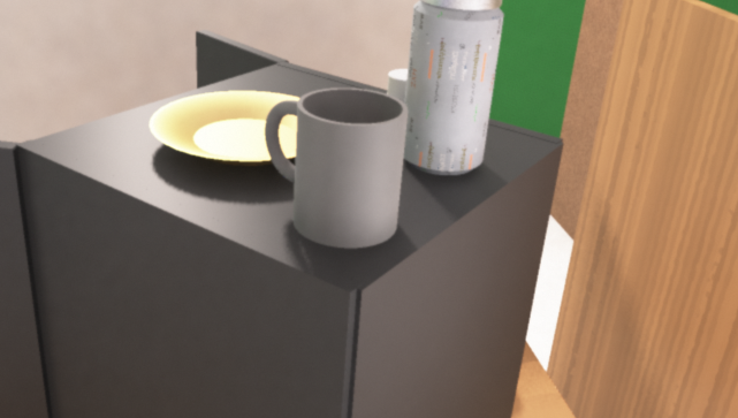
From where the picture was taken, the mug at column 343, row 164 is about 0.46 m away.
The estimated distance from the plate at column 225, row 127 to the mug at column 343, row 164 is 0.21 m.
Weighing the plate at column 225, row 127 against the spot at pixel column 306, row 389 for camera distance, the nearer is the spot at pixel column 306, row 389.
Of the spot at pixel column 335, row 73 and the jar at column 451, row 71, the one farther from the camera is the spot at pixel column 335, row 73.
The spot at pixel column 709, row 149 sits 0.91 m from the camera.
